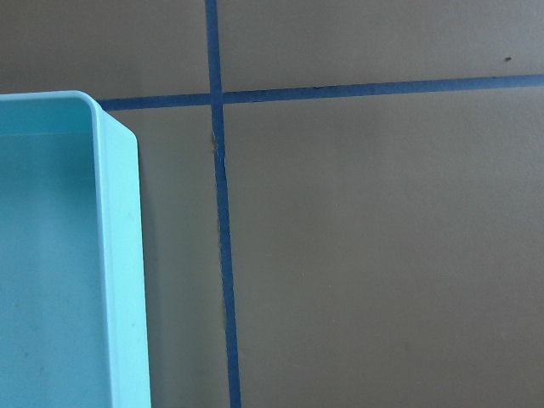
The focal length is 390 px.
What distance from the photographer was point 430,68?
1.144ft

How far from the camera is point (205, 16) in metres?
0.345

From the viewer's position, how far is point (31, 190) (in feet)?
1.122

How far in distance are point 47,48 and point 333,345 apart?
1.209ft

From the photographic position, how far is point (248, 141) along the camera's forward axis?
0.350 m

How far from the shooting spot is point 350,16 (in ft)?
1.136

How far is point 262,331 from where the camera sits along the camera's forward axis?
357 millimetres

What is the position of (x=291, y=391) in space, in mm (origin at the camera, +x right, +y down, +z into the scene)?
(17, 173, 360)

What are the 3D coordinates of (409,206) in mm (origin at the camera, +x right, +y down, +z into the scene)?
(123, 4, 354)

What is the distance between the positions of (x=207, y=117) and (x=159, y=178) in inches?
2.71

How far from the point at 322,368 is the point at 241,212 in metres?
0.161

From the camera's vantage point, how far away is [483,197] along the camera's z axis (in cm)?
35.4

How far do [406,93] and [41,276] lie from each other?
361 mm

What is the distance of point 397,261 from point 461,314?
0.251ft

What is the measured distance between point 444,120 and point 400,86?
4.9cm

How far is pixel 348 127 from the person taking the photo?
350mm

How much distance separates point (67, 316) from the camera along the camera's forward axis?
0.346m

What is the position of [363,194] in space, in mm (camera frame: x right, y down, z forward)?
(81, -8, 353)
